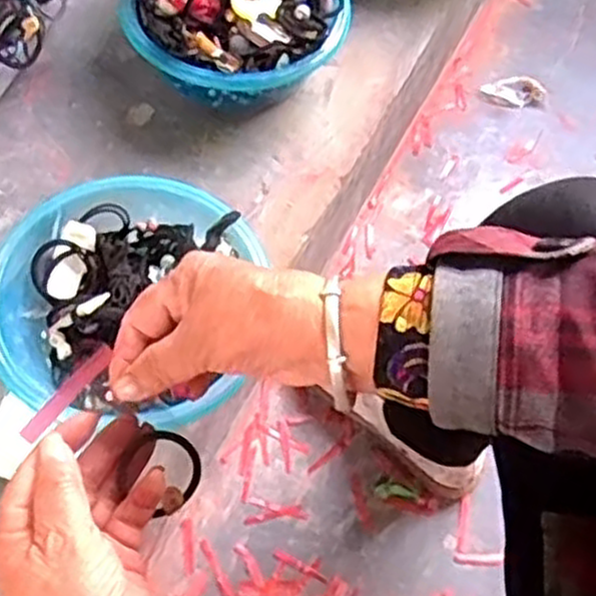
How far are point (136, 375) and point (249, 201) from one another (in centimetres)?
40.4

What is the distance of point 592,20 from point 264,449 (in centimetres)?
84.1

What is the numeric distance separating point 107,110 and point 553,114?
0.636m

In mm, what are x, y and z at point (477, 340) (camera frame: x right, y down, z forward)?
(77, 18, 344)

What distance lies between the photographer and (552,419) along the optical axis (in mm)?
350

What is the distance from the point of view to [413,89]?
3.064ft

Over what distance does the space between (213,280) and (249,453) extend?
0.486 meters

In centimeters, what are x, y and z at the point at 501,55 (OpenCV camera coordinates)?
(29.3, -35.1, 116.7)

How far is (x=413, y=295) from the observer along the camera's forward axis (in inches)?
14.00

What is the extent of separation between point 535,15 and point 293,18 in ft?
2.038

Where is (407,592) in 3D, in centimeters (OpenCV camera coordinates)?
(10.7, 28.9, 78.2)

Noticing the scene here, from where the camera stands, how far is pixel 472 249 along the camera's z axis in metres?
0.361

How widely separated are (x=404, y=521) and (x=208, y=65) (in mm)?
491

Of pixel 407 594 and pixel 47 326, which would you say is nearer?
pixel 47 326

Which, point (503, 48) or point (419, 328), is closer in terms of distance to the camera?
point (419, 328)

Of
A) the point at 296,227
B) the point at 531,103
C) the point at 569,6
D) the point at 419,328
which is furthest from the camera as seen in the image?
the point at 569,6

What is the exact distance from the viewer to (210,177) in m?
0.776

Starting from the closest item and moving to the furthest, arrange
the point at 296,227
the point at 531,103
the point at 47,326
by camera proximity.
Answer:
the point at 47,326
the point at 296,227
the point at 531,103

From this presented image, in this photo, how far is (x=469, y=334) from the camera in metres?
0.345

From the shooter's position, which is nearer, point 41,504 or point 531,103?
point 41,504

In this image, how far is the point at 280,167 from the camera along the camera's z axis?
79.0 cm

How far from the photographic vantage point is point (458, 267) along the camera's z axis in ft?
1.174

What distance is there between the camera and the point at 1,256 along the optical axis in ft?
2.099
